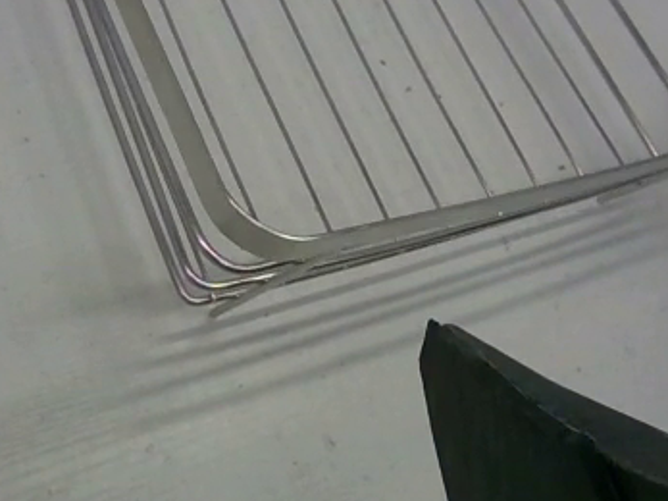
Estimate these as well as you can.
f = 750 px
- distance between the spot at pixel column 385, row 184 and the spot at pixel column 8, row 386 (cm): 19.6
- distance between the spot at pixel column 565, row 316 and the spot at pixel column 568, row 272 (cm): 2.5
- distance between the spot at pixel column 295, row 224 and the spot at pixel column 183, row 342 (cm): 7.7
